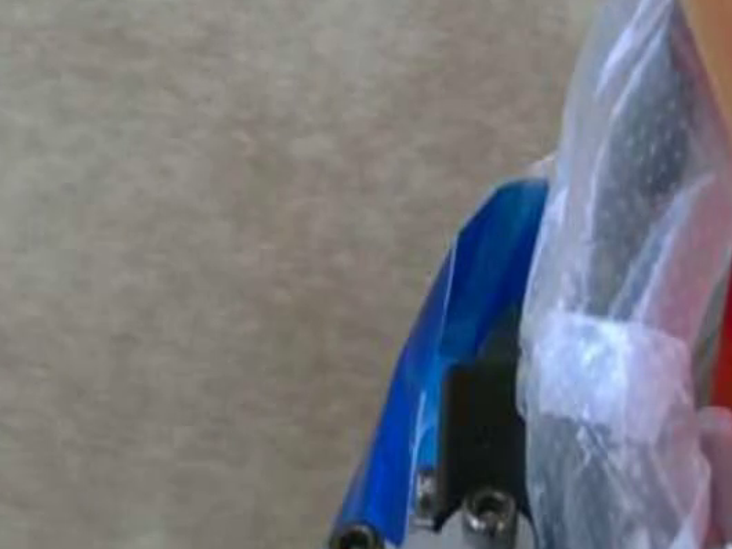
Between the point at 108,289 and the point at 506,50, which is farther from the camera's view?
the point at 506,50

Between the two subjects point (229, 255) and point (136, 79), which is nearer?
point (229, 255)

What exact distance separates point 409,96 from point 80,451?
26.3 centimetres

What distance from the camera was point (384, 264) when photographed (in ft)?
1.42

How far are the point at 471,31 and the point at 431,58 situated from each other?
0.121 feet

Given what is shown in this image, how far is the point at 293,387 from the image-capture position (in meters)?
0.40

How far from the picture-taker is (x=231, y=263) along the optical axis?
16.87 inches

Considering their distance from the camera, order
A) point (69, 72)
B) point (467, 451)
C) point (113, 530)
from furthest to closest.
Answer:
1. point (69, 72)
2. point (113, 530)
3. point (467, 451)

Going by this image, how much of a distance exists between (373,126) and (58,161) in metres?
0.19

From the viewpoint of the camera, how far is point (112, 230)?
1.416ft

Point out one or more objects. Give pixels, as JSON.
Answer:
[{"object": "blue accent", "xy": [453, 329]}]

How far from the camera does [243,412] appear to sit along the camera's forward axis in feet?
1.30

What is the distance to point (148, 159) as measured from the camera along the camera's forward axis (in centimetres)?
44.9

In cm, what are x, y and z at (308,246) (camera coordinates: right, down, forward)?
(-3.4, -1.2, 43.5)

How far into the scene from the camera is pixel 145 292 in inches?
16.53

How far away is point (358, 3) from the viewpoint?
0.50m

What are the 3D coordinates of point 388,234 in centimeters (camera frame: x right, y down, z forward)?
(1.6, -1.9, 44.0)

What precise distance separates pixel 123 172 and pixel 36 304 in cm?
7.8
